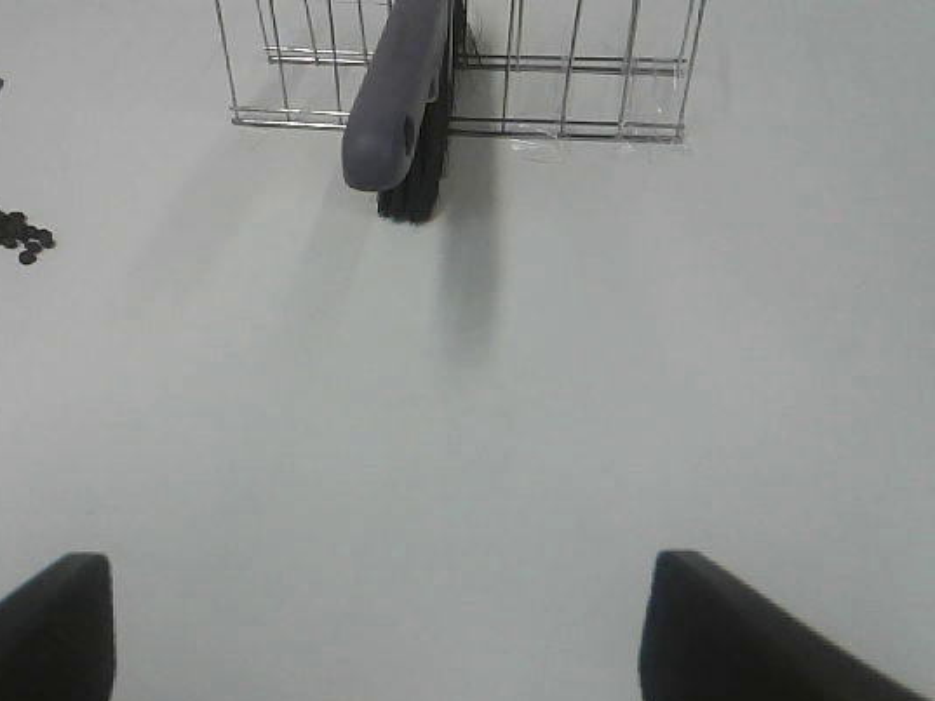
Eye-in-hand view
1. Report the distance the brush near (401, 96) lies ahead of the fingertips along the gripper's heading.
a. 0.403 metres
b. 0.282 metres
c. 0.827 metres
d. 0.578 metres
b
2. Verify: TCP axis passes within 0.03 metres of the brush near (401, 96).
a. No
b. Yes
a
